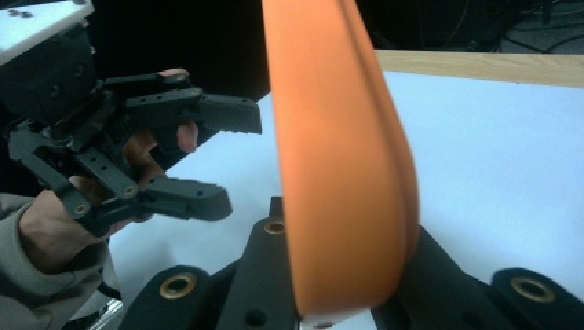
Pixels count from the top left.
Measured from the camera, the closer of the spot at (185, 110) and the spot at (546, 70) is the spot at (185, 110).
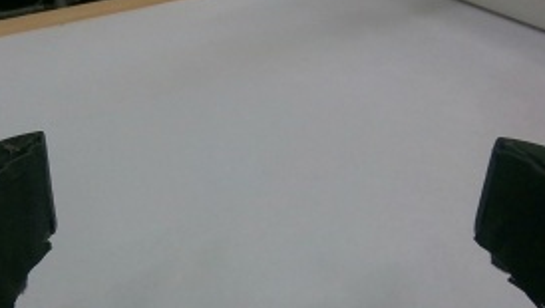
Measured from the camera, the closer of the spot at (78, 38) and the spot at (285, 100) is the spot at (285, 100).
